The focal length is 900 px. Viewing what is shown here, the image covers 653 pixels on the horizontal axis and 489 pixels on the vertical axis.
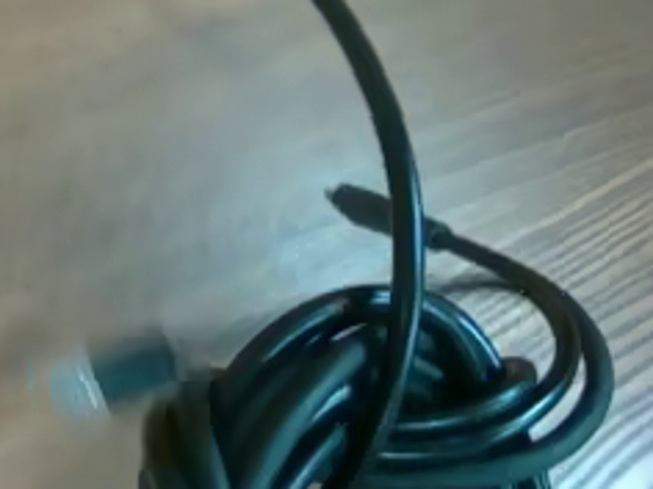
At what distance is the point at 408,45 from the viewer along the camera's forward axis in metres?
0.351

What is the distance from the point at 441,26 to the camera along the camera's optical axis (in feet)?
1.189

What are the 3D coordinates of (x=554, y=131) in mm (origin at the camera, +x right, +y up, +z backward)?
(92, 46, -384)

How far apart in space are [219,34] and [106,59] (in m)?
0.044

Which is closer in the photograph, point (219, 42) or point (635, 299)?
point (219, 42)

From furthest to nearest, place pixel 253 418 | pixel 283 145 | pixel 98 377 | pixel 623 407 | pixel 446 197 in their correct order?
1. pixel 623 407
2. pixel 446 197
3. pixel 283 145
4. pixel 98 377
5. pixel 253 418

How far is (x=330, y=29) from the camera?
32.3 cm

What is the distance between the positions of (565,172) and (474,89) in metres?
0.053

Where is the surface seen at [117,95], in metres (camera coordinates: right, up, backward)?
(-0.067, 0.048, -0.281)

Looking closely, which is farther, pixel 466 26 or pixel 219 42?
pixel 466 26

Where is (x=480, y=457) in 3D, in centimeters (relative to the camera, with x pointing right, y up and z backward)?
(2.0, -2.8, -12.2)

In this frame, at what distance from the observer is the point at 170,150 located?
0.938 feet

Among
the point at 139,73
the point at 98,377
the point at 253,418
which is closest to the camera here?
the point at 253,418

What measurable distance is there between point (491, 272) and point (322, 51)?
0.104 meters

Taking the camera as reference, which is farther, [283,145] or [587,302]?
[587,302]

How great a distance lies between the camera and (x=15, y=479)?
0.780 feet

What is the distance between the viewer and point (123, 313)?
0.265 meters

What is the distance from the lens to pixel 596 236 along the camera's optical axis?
15.06 inches

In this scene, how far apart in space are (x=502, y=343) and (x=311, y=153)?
0.335 feet

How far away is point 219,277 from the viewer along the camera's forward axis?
28.6 centimetres

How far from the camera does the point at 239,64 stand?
308 millimetres

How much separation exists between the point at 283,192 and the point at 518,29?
0.468ft

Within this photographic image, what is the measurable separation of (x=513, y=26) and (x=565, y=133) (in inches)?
1.95
